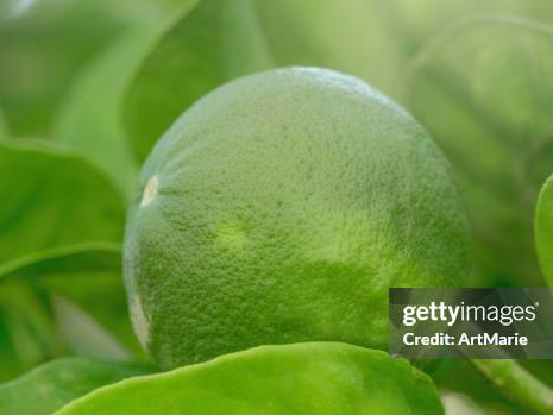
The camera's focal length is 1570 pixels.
Which object, the unripe lime at x=288, y=218 or point x=427, y=65, has more distance to the camera? Reply in plain English. Answer: As for the unripe lime at x=288, y=218 and point x=427, y=65, the farther away is point x=427, y=65.
Estimate how far point x=203, y=61 lies from the green leaf at x=497, y=129 in the physical scene. Measure in mm. Reply in plain English. Answer: distance from the green leaf at x=497, y=129 to point x=203, y=61 is roughly 65 millimeters
Of point x=394, y=123 and the green leaf at x=497, y=129, which is a longer way from the camera? Reply in plain English. Answer: Of point x=394, y=123 and the green leaf at x=497, y=129, the one with the larger depth is the green leaf at x=497, y=129.
Estimate, in the real 3D scene, the distance from the unripe lime at x=288, y=218 to point x=46, y=265. Measure in mm. Reply in plain English. Answer: A straight line from the unripe lime at x=288, y=218 to point x=46, y=265 would be 79 millimeters long.
Compute the depth of point x=46, y=265 in camera coordinates. Measure in mm. Reply in plain English. Answer: Measured from the camera, point x=46, y=265 is 310 millimeters away.
Distance of point x=203, y=61 from the lens? Measure in mm. Reply in plain English. Answer: Relative to the camera, point x=203, y=61 sits at a depth of 328 millimeters.
dist point x=394, y=123 to point x=427, y=65? Measure in mm. Reply in plain English. Answer: Point x=394, y=123 and point x=427, y=65 sit about 42 millimeters from each other.
